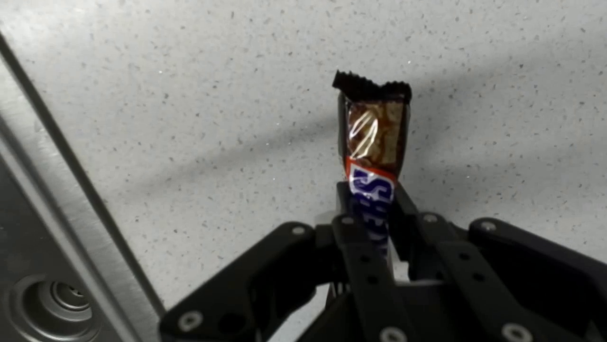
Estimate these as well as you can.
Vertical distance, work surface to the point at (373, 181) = 84 mm
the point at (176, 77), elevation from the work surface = 0 mm
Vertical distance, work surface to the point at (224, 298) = 148 mm
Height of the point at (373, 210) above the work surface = 85 mm
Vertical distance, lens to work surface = 221 mm
